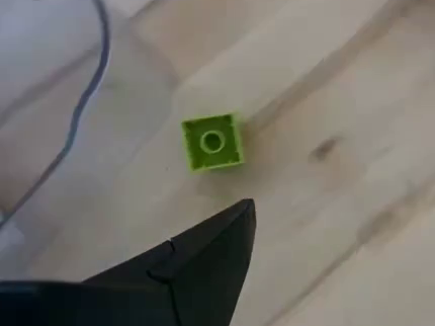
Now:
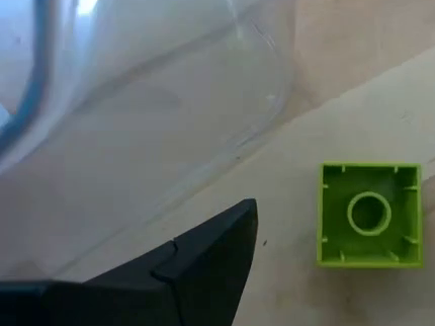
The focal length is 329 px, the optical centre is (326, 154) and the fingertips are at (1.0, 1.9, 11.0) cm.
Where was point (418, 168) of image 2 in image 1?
[232, 115]
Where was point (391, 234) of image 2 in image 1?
[227, 150]
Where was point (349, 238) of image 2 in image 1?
[205, 156]
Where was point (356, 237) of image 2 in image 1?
[208, 154]
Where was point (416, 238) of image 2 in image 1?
[236, 150]
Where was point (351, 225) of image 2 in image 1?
[203, 149]
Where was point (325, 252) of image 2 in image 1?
[194, 165]
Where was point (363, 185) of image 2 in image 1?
[207, 128]
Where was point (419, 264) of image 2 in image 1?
[243, 162]
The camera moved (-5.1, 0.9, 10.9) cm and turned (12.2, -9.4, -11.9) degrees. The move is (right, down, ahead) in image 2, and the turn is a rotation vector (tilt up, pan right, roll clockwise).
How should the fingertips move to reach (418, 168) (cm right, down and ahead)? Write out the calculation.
In image 1: (232, 115)
Lens distortion: small
Corrected for the turn = (232, 115) rotated by (-12.2, 9.4, 11.9) degrees = (291, 173)
Parallax in x = 291 - 418 = -127 px
Pixels from centre = 291 - 326 = -35 px
Depth = (focal length * move right - pixels from centre * move ahead) / parallax = (329 * (-5.1) - (-35) * 10.9) / (-127) = (-1677.9 - (-381.5)) / (-127) = -1296.4 / (-127) = 10.2 cm
Right of the camera = (x - centre x) * depth / focal length = (418 - 326) * 10.2 / 329 = 2.9 cm
Down from the camera = (y - centre y) * depth / focal length = (168 - 154) * 10.2 / 329 = 0.4 cm
Offset = (right, down, depth) - fingertips = (2.9, 0.4, 10.2) - (1.0, 1.9, 11.0) = (1.9, -1.5, -0.8) cm
Between the fingers? maybe
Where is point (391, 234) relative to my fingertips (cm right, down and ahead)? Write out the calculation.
In image 1: (227, 150)
Lens distortion: small
Corrected for the turn = (227, 150) rotated by (-12.2, 9.4, 11.9) degrees = (278, 205)
Parallax in x = 278 - 391 = -113 px
Pixels from centre = 278 - 326 = -48 px
Depth = (focal length * move right - pixels from centre * move ahead) / parallax = (329 * (-5.1) - (-48) * 10.9) / (-113) = (-1677.9 - (-523.2)) / (-113) = -1154.7 / (-113) = 10.2 cm
Right of the camera = (x - centre x) * depth / focal length = (391 - 326) * 10.2 / 329 = 2.0 cm
Down from the camera = (y - centre y) * depth / focal length = (234 - 154) * 10.2 / 329 = 2.5 cm
Offset = (right, down, depth) - fingertips = (2.0, 2.5, 10.2) - (1.0, 1.9, 11.0) = (1.0, 0.6, -0.8) cm
Between the fingers? yes
